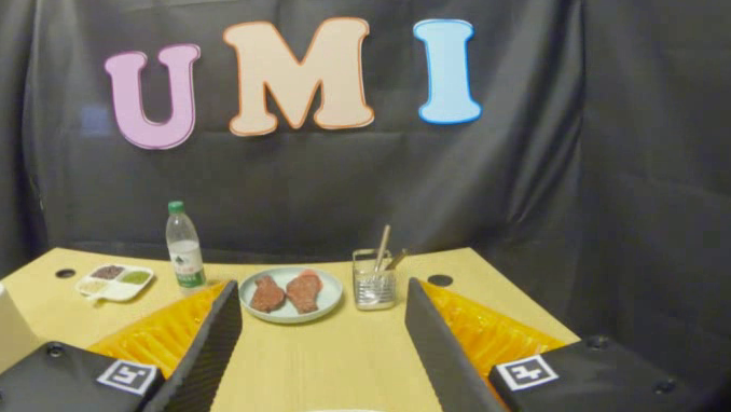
Quick one: depth of the spot at pixel (625, 221)? In centimetres, please. Just the number. Answer: 81.0
Quick one: depth of the pale blue plate located at (291, 296)? In centimetres, please. Just the number. Answer: 67.1
Does the spot at pixel (329, 355) lie farther from the camera than the spot at pixel (266, 46)? Return a boolean. Answer: false
